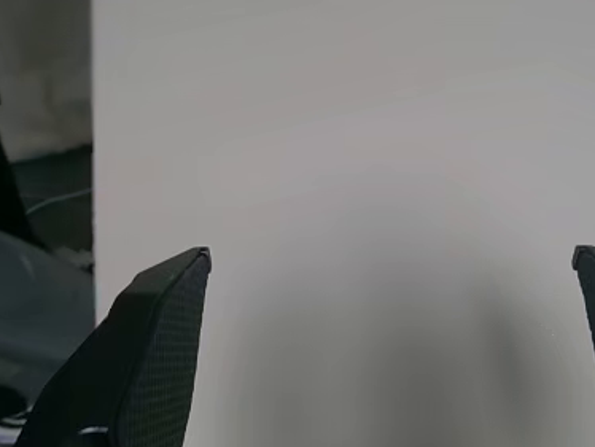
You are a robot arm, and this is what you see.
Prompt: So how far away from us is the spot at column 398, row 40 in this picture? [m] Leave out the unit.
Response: 0.304

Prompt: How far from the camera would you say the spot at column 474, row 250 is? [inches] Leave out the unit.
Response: 9.0

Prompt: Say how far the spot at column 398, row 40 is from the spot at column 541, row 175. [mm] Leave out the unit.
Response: 102

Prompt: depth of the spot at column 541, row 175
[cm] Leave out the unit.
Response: 24.8

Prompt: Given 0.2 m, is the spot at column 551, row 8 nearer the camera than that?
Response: no

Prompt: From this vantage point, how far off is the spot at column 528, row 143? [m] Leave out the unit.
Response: 0.259

